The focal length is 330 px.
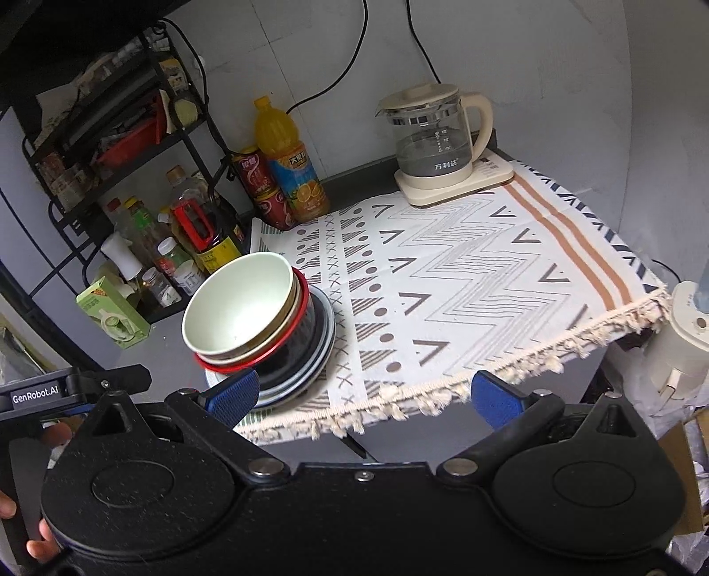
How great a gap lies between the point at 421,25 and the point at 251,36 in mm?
343

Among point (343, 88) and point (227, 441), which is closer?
point (227, 441)

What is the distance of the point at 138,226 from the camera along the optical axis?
548mm

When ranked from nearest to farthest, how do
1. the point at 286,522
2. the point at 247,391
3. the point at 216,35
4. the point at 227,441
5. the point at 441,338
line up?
the point at 286,522 → the point at 227,441 → the point at 247,391 → the point at 441,338 → the point at 216,35

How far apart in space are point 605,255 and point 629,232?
32.48 inches

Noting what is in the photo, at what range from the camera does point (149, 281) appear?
0.582 meters

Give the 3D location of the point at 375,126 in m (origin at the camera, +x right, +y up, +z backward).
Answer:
(0.025, 0.364, -0.652)

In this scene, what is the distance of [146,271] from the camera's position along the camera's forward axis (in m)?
0.611

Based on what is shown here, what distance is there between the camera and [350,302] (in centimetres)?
47.8

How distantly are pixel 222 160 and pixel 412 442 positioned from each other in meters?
0.648

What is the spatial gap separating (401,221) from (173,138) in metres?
0.425

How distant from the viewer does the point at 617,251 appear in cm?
37.5

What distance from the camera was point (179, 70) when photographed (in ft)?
1.479

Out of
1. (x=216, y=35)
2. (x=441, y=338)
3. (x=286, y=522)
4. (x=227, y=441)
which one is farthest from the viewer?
(x=216, y=35)

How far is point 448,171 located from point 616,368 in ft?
2.154

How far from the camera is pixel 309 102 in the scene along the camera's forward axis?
594 mm

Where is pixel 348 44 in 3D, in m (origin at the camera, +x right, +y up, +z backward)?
(-0.032, 0.498, -0.520)

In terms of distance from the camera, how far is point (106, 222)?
642 millimetres

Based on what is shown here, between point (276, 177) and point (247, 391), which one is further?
point (276, 177)

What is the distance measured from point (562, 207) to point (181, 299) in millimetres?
757

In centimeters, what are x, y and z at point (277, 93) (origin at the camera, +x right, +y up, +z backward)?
(-17.6, 41.0, -56.8)

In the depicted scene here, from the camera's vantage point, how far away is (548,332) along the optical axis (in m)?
0.348
